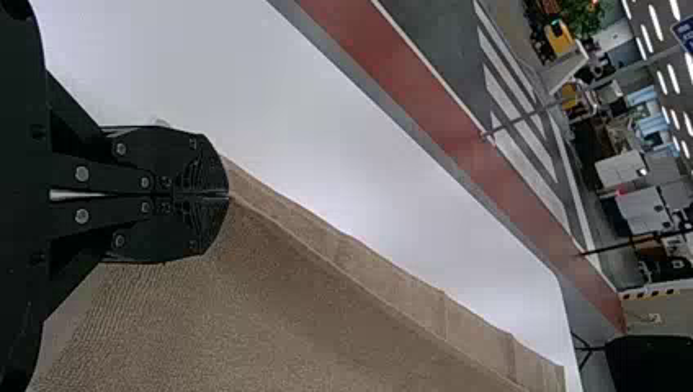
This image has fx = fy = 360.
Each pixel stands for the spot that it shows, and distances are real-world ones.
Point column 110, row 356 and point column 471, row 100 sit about 391 centimeters from each other.
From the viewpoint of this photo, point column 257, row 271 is 28 centimeters away.
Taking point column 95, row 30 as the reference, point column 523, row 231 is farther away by 323 centimeters.
